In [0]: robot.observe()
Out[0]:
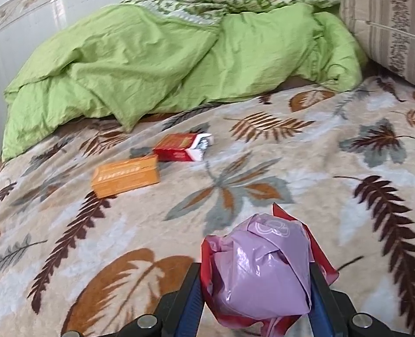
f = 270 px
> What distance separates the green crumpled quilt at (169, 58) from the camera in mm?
618
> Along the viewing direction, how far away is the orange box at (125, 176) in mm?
375
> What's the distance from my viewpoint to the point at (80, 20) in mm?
690
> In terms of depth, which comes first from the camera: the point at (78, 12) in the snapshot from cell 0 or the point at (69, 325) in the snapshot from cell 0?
point at (69, 325) in the snapshot from cell 0
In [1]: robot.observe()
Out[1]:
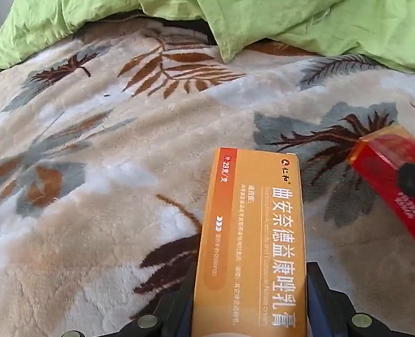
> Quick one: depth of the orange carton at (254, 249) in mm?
104
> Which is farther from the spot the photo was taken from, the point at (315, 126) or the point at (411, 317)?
point at (315, 126)
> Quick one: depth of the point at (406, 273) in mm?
115
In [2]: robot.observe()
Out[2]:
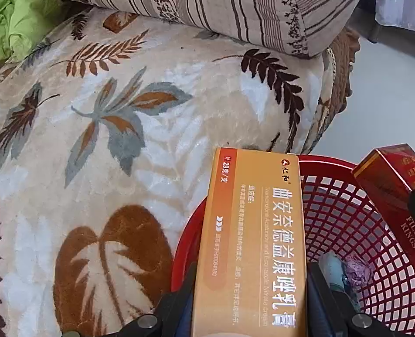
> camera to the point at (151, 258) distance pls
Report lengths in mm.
189
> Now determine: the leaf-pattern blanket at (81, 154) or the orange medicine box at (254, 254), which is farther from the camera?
leaf-pattern blanket
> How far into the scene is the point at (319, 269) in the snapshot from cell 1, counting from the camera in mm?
98
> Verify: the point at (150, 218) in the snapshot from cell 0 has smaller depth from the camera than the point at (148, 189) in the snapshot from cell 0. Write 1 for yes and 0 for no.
1
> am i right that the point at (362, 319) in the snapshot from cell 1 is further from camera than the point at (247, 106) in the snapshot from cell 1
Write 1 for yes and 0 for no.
0
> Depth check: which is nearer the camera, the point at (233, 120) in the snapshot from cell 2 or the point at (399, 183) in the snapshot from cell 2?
point at (399, 183) in the snapshot from cell 2
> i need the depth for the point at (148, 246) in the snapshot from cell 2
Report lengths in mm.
193
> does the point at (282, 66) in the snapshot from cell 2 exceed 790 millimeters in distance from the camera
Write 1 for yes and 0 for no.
0
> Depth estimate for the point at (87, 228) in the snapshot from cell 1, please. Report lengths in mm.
144
